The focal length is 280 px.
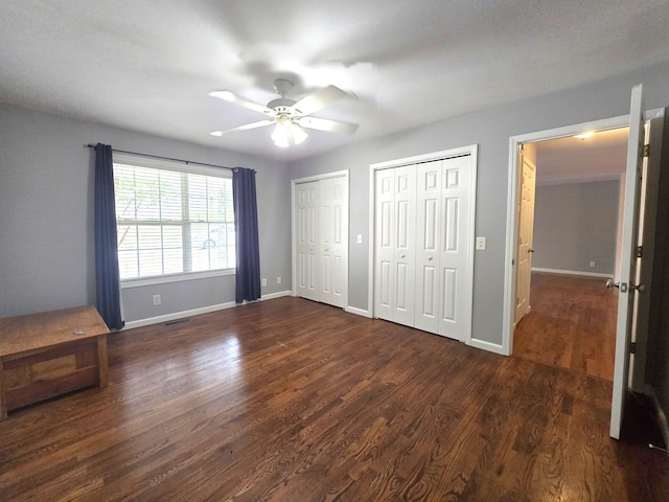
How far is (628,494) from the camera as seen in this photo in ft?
4.30

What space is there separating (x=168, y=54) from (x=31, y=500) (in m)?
2.55

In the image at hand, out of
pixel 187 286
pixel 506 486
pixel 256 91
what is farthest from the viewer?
pixel 187 286

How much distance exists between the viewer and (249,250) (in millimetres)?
4398

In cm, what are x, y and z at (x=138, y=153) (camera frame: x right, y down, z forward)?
(-240, -120, 341)

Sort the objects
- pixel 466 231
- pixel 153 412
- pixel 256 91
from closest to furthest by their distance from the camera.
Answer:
pixel 153 412
pixel 256 91
pixel 466 231

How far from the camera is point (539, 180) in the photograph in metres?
7.01

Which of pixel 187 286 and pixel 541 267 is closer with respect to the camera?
pixel 187 286

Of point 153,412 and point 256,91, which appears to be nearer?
point 153,412

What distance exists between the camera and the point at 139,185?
3494mm

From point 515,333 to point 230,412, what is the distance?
10.4 ft

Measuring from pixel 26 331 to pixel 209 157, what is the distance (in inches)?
109

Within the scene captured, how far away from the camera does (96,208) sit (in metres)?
3.09

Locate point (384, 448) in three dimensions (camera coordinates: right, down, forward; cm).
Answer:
(28, 113, 159)

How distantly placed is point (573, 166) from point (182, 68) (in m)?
6.79

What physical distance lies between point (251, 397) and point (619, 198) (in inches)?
341

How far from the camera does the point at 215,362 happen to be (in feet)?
8.58

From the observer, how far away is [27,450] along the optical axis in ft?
5.18

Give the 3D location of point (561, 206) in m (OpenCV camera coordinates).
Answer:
(5.89, -1.15, 7.21)

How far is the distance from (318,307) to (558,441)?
10.4ft

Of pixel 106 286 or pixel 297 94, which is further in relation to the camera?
pixel 106 286

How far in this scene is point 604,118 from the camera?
2.17m

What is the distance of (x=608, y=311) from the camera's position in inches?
164
